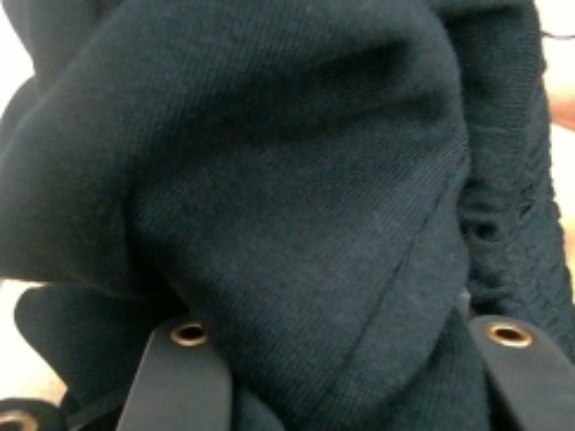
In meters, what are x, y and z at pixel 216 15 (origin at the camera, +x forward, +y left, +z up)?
(0.062, 0.009, 0.024)

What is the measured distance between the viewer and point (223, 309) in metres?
0.070

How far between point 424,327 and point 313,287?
0.053ft

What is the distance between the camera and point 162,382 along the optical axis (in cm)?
6.7

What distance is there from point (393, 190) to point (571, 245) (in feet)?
1.114

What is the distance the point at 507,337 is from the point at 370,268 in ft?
0.081

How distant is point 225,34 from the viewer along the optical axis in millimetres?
62

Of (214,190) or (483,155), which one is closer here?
(214,190)

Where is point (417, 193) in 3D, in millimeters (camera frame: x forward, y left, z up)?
(76, -19, 3)

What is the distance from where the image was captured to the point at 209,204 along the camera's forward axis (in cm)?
7.2

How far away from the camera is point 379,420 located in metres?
0.065

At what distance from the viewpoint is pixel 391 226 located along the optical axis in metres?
0.075

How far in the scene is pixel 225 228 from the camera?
7.2 cm

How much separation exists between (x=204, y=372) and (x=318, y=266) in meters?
0.021

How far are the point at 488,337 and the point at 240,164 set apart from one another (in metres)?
0.044

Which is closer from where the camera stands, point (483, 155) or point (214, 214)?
point (214, 214)

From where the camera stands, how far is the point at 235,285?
70 mm

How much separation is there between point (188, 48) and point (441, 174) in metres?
0.041

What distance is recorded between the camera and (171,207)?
71 mm

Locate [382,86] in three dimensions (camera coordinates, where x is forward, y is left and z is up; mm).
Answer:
(70, -13, 17)
